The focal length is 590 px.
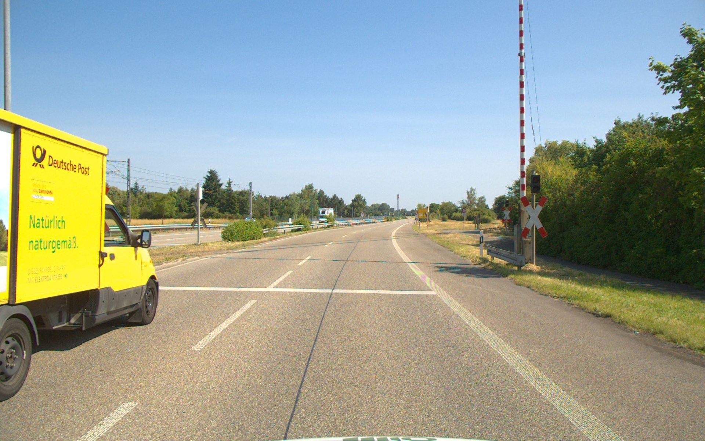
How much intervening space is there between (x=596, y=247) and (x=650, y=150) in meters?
4.07

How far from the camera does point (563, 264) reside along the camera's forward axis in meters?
22.4

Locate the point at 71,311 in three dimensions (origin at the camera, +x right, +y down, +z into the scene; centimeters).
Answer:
(-284, 89, 587)

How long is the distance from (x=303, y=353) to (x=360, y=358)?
0.65 m

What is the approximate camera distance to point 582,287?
13.8 metres

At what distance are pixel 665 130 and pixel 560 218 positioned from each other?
41.9 feet

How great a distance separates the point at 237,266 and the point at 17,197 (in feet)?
43.9

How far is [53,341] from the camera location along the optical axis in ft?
18.2

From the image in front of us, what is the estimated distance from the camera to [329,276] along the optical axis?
1536 centimetres

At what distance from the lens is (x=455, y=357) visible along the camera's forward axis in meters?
6.58

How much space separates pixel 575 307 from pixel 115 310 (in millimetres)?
7625

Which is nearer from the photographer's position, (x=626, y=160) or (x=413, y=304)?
(x=413, y=304)

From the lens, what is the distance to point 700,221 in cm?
1787

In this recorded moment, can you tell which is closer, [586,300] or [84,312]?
[84,312]

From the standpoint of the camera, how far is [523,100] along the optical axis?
1951cm

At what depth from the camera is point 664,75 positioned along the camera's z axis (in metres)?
16.7

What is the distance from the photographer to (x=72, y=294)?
591cm

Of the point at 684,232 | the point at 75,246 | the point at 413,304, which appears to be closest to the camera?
the point at 75,246

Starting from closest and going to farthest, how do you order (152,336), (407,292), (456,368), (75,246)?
(456,368) < (75,246) < (152,336) < (407,292)

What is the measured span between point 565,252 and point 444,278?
14734mm

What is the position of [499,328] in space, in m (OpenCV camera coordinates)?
(2.00, 1.51, 8.39)

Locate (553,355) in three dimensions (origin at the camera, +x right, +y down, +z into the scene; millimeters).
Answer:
(2228, 1506, 6754)
